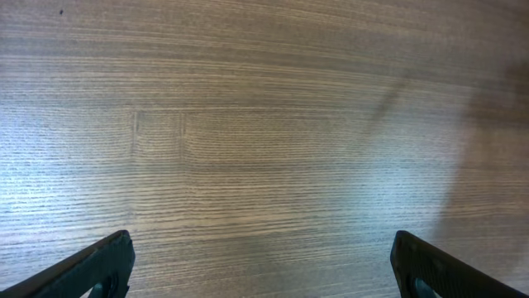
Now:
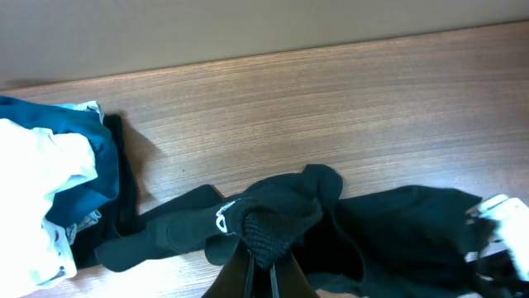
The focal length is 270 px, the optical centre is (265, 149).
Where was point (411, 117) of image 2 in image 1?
[450, 38]
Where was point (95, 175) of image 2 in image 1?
out of view
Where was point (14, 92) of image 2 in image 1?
out of view
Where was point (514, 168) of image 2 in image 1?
out of view
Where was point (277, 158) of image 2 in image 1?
[253, 39]
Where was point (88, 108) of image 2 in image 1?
out of view
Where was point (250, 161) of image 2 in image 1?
[205, 32]
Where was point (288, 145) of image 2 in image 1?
[275, 24]
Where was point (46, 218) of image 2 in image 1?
out of view
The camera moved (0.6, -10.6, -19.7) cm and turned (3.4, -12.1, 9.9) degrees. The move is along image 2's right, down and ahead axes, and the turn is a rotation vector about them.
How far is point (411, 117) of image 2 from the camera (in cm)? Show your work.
Same point in image 1: (450, 38)
Lens distortion: small
Corrected for the turn = (450, 38) rotated by (-3.4, 12.1, -9.9) degrees = (516, -2)
Disparity in y = -2 - 117 = -119 px
Pixels from centre = -2 - 149 = -151 px
Depth = (focal length * move down - pixels from centre * move ahead) / disparity = (270 * (-10.6) - (-151) * (-19.7)) / (-119) = (-2862 - 2974.7) / (-119) = -5836.7 / (-119) = 49.0 cm
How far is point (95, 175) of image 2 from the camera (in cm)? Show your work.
Same point in image 1: out of view, so can't triangulate
Estimated depth ~ 36.5 cm
